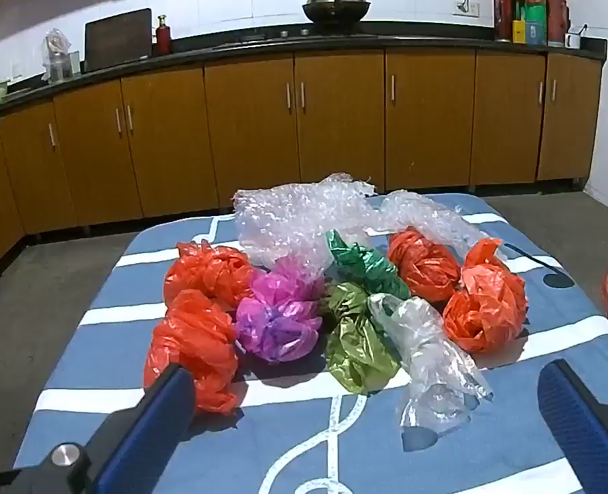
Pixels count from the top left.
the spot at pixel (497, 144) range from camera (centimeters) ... 174
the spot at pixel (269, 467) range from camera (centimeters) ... 24
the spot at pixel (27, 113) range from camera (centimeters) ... 155
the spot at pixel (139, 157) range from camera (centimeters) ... 170
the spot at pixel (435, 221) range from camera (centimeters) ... 39
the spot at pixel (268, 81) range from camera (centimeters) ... 159
